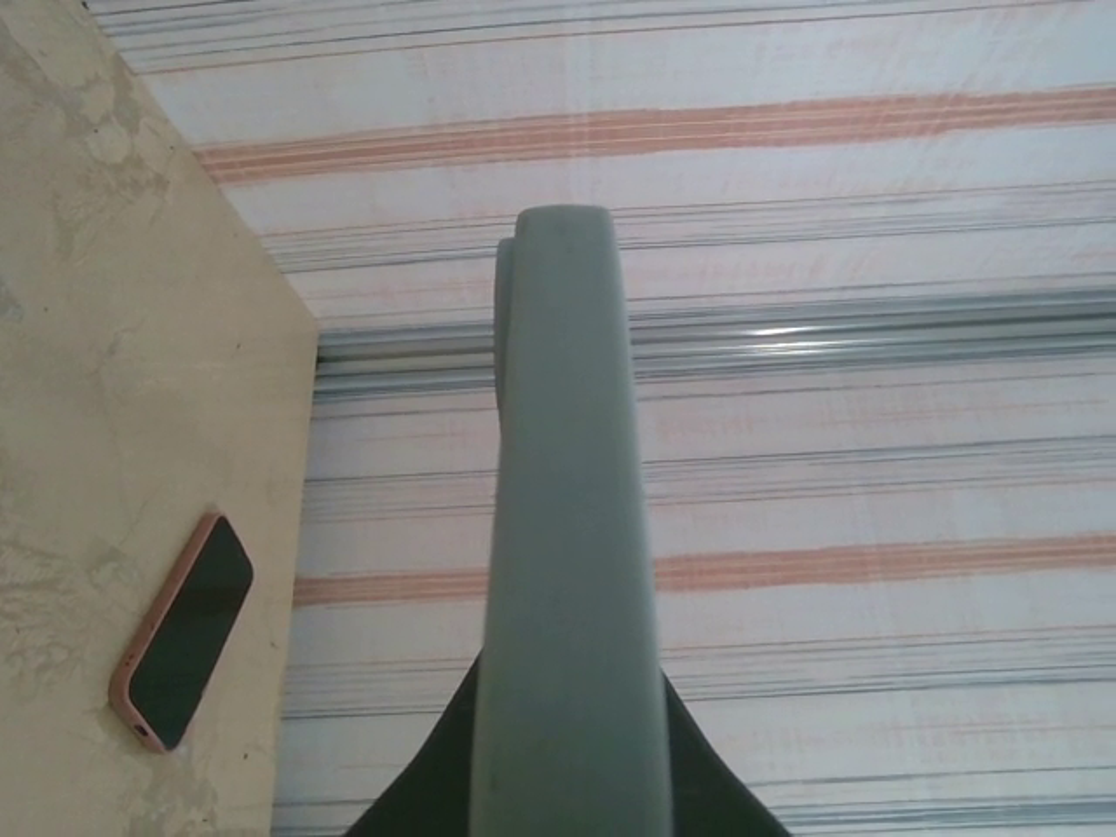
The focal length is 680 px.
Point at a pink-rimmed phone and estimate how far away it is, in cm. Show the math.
Position in the image: (164, 670)
Edge pixels: (134, 733), (235, 531)
Apparent size = sqrt((235 - 134)^2 + (733 - 531)^2) = 226 px
True size ≈ 14.8 cm
Depth = focal length * true size / apparent size = 680 * 14.8 / 226 = 44.5 cm
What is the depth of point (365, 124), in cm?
48.7
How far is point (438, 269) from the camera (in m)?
0.655
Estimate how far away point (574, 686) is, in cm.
6.3
